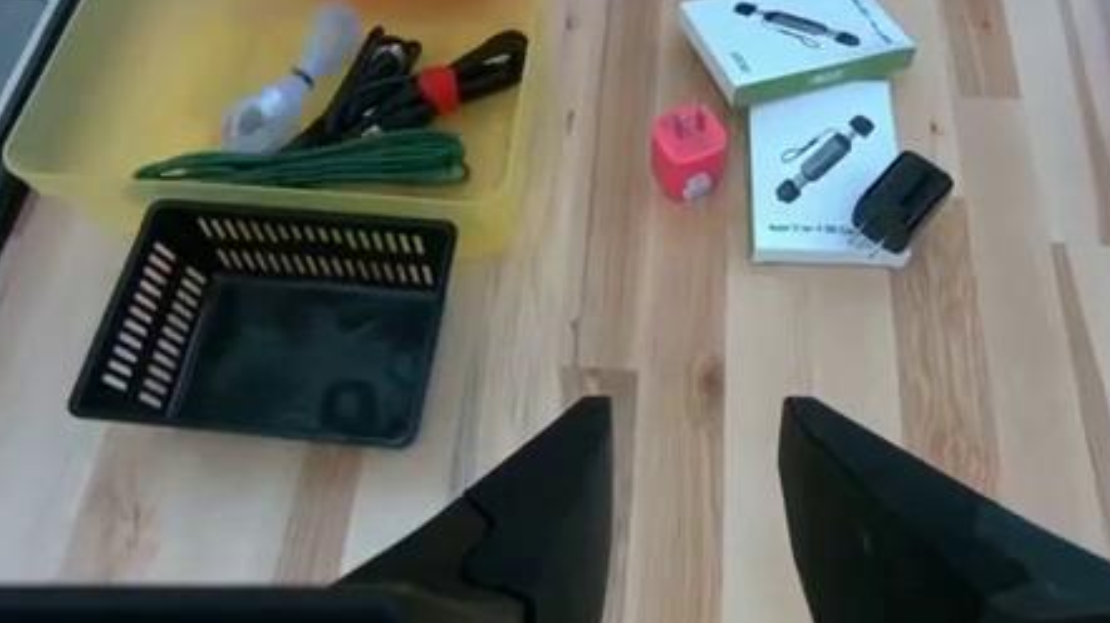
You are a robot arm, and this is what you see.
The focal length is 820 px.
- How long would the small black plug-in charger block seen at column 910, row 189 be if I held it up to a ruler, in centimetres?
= 4.9
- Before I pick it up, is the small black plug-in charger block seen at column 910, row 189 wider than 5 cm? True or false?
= False
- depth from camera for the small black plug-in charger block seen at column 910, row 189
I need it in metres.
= 0.408
